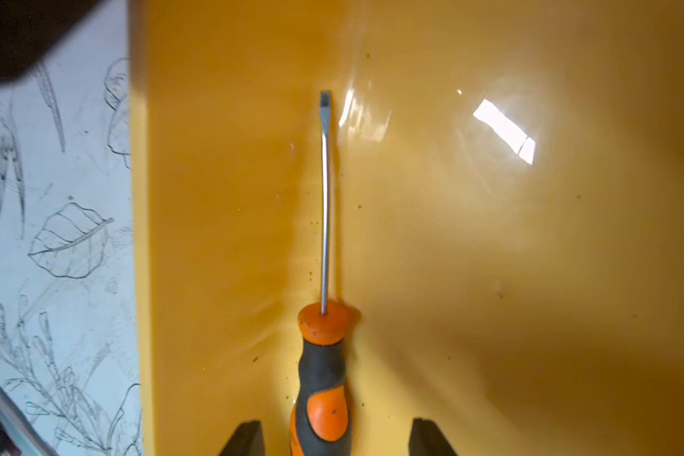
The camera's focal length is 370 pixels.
Prompt: Ignoring the half of the frame that the part of the shallow yellow plastic storage box near (607, 276) is missing from, which half remains to look at, left or right?
Response: Right

Prompt: To group a napkin with the shallow yellow plastic storage box near (607, 276), which side of the photo, right or left, should it be placed on?
Response: Right

